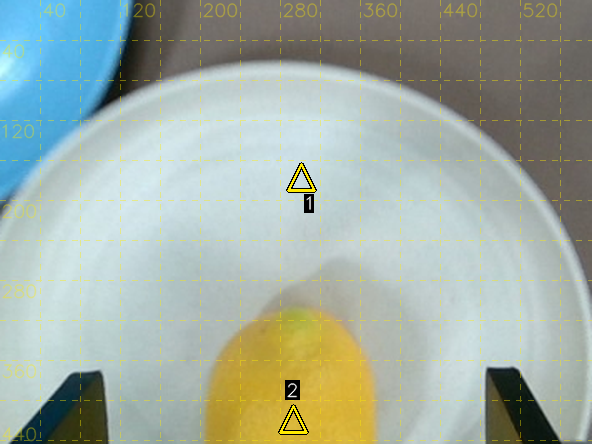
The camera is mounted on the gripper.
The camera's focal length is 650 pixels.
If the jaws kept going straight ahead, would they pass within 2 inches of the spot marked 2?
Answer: Yep.
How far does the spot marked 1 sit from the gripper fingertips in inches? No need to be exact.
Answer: 4
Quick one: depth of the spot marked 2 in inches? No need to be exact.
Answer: 8
